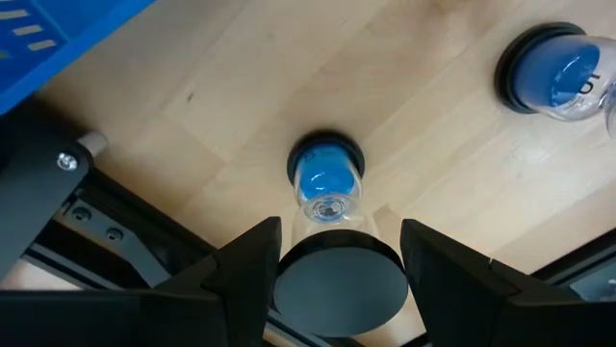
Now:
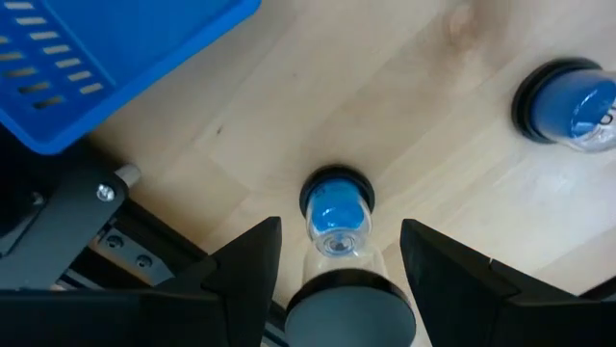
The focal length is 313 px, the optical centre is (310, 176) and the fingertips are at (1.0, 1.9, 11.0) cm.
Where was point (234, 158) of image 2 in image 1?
[208, 127]
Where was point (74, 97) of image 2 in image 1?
[20, 53]
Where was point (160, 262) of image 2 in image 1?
[132, 235]
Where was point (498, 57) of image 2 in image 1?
[482, 21]
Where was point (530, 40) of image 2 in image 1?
[516, 3]
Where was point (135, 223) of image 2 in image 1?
[102, 193]
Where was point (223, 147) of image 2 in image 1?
[195, 116]
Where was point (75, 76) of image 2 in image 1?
[22, 30]
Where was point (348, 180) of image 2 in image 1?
[338, 145]
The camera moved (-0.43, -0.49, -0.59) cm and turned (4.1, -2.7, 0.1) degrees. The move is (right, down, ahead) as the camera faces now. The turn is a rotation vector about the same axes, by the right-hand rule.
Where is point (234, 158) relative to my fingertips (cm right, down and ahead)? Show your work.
Same point in image 1: (208, 127)
Lens distortion: small
With the camera's turn undone = (208, 127) rotated by (-4.1, 2.7, -0.1) degrees = (225, 150)
Parallax in x = 225 - 234 = -9 px, too small to triangulate
Depth ≈ 18.7 cm
Right of the camera = (x - centre x) × depth / focal length = (234 - 310) × 18.7 / 313 = -4.5 cm
Down from the camera = (y - centre y) × depth / focal length = (158 - 176) × 18.7 / 313 = -1.1 cm
Offset = (right, down, depth) - fingertips = (-4.5, -1.1, 18.7) - (1.0, 1.9, 11.0) = (-5.5, -3.0, 7.7) cm
Between the fingers? no
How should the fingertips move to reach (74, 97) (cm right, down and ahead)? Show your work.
Same point in image 1: (20, 53)
Lens distortion: small
With the camera's turn undone = (20, 53) rotated by (-4.1, 2.7, -0.1) degrees = (53, 83)
Parallax in x = 53 - 74 = -21 px
Pixels from centre = 53 - 310 = -257 px
Depth = (focal length × move right - pixels from centre × move ahead) / parallax = (313 × (-0.43) - (-257) × (-0.59)) / (-21) = (-134.59 - 151.63) / (-21) = -286.22 / (-21) = 13.6 cm
Right of the camera ≈ -10.4 cm
Down from the camera ≈ -3.5 cm
Offset = (right, down, depth) - fingertips = (-10.4, -3.5, 13.6) - (1.0, 1.9, 11.0) = (-11.4, -5.4, 2.6) cm
Between the fingers? no
